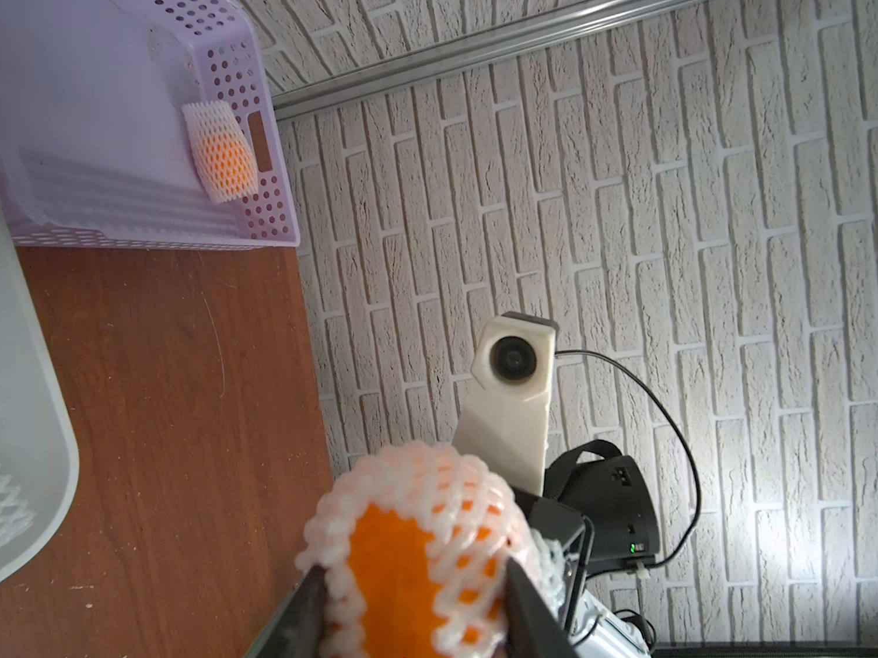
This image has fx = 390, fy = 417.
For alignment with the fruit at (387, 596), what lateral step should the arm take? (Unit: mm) left by 6 mm
